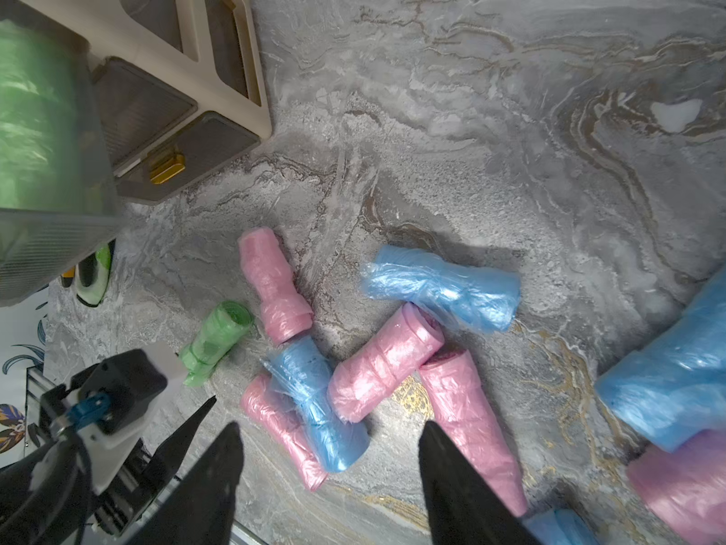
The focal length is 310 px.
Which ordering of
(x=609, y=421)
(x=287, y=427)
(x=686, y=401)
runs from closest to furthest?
(x=686, y=401), (x=609, y=421), (x=287, y=427)

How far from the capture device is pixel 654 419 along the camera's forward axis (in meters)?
0.174

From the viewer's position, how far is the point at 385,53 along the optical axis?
0.858ft

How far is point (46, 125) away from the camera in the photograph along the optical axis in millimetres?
136

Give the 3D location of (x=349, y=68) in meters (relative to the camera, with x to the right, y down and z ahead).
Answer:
(-0.014, -0.173, 0.274)

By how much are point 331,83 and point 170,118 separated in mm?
145

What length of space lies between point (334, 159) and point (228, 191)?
0.138 meters

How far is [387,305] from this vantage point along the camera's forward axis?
0.865 ft

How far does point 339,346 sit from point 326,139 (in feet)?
0.593

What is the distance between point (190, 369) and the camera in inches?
12.46

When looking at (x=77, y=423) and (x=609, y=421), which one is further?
(x=609, y=421)

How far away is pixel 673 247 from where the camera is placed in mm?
198

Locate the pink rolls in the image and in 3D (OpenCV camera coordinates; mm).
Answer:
(273, 287), at (-84, 13, 273)

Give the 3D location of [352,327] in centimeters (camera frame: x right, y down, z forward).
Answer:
(-1.1, 4.6, 27.7)

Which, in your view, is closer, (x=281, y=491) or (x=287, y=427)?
(x=287, y=427)

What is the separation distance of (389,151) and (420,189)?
42 millimetres

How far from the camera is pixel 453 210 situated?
0.797 ft

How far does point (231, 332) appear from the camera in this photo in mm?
297
